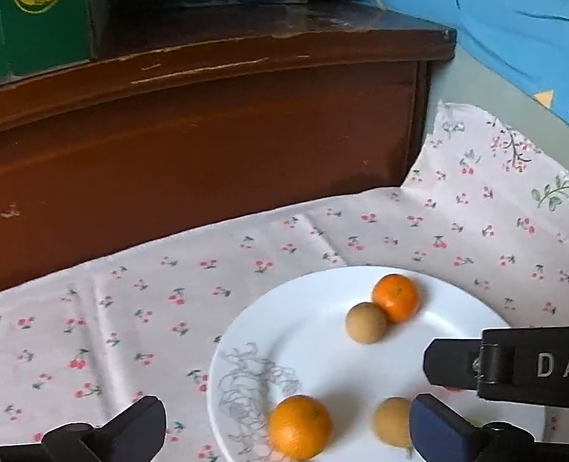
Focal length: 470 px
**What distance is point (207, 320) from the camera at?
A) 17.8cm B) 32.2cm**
B)

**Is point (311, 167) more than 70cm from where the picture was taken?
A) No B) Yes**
A)

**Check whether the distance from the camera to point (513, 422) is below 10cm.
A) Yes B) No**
B)

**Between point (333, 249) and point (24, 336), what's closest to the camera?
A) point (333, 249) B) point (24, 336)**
B)

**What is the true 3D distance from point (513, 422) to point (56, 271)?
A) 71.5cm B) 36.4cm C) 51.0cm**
B)

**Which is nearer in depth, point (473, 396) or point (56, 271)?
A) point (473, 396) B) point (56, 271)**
A)

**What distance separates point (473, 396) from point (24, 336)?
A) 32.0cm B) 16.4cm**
A)

